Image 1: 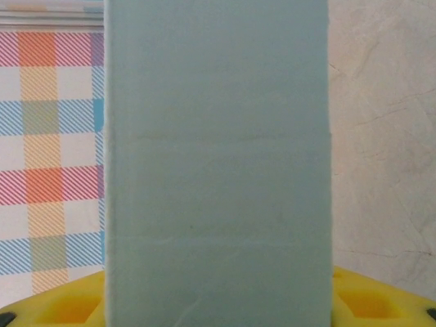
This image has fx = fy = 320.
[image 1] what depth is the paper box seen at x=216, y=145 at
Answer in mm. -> 58 millimetres
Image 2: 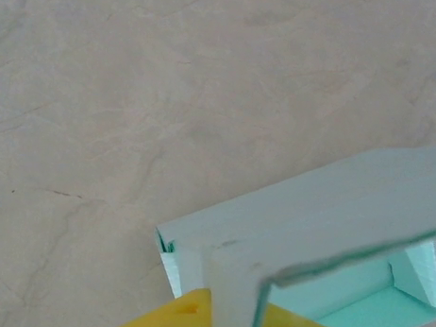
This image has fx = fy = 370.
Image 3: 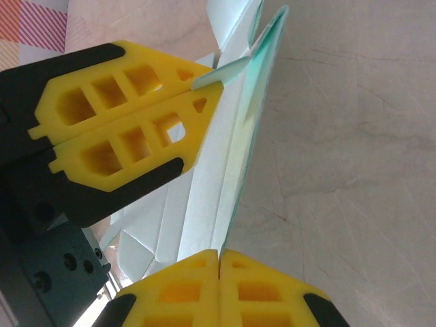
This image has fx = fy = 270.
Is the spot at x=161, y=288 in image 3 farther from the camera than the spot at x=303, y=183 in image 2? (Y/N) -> N
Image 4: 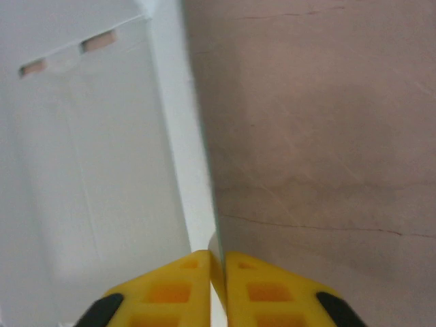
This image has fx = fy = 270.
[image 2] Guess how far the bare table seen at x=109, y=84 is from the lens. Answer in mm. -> 252 millimetres
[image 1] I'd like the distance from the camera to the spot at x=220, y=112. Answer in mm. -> 58 millimetres
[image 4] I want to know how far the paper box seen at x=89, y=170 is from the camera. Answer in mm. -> 134 millimetres
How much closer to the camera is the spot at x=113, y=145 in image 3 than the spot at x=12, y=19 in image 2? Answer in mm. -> 164 millimetres
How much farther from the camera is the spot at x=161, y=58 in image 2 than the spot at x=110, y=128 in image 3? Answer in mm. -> 178 millimetres
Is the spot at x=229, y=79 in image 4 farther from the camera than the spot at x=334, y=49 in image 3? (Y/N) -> N
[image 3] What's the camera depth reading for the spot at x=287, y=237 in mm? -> 197 millimetres
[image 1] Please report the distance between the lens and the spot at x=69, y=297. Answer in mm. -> 70 millimetres
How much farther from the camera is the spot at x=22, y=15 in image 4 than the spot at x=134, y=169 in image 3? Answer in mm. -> 50 millimetres
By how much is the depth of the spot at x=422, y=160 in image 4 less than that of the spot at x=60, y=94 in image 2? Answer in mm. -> 161 millimetres
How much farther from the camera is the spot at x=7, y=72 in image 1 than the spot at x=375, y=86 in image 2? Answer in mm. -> 490 millimetres
